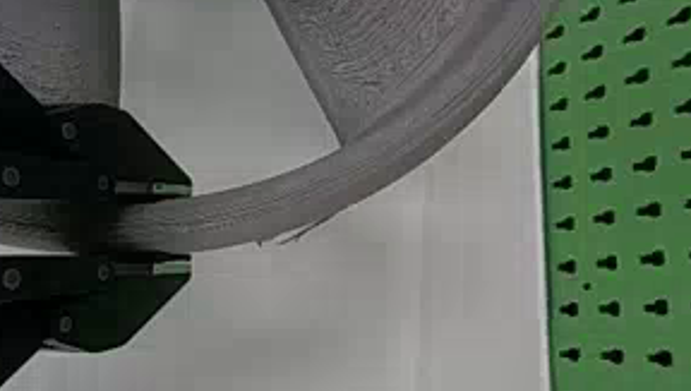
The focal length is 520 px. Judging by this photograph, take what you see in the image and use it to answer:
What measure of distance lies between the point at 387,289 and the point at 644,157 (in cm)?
31.7

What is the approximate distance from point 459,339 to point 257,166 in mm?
253

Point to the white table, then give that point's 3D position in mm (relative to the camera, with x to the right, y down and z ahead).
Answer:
[368, 377], at (19, 153, 425)

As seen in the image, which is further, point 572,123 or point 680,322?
point 572,123

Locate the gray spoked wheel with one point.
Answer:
[404,149]

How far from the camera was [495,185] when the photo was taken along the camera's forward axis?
0.566m

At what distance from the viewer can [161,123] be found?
0.380 metres

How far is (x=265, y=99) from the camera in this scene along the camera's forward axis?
42.6 cm

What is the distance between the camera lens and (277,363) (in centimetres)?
38.6

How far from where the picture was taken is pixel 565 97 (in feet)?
2.063

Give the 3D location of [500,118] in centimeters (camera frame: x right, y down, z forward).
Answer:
(18.0, -8.9, 59.5)

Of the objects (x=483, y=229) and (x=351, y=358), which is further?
(x=483, y=229)

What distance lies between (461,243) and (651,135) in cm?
23.6

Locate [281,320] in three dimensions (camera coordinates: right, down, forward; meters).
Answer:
(-0.047, 0.095, 0.394)

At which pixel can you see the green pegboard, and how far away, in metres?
(668, 284), 0.476 metres

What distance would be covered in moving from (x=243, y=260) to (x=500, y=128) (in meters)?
0.349

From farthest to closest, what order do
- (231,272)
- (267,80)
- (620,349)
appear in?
(620,349) → (267,80) → (231,272)

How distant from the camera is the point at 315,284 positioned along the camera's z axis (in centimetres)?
41.7

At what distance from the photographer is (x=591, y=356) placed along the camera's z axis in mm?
525

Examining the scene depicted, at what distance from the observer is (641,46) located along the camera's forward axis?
0.554m
